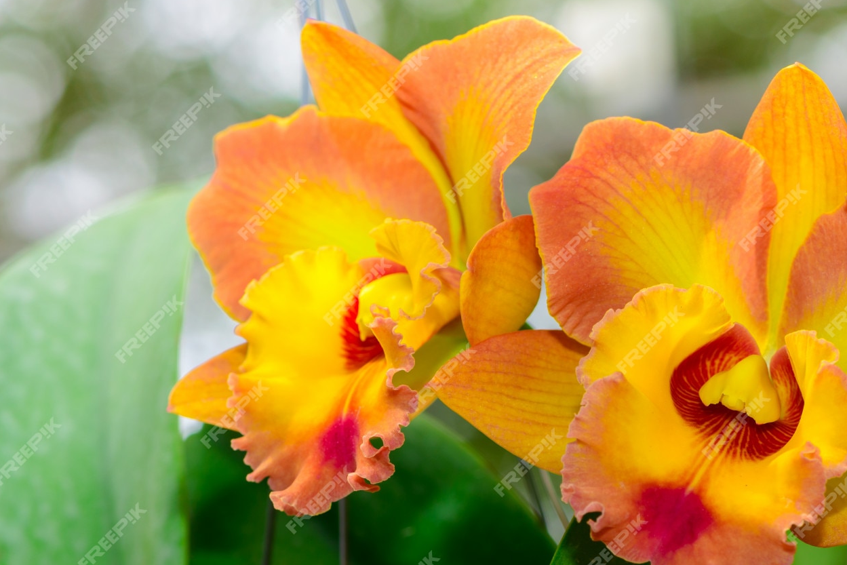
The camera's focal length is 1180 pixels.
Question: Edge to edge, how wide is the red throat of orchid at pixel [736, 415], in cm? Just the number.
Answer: 2.5

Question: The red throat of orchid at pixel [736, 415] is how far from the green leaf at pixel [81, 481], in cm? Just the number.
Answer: 18.1

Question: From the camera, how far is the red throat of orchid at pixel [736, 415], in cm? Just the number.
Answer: 23.3

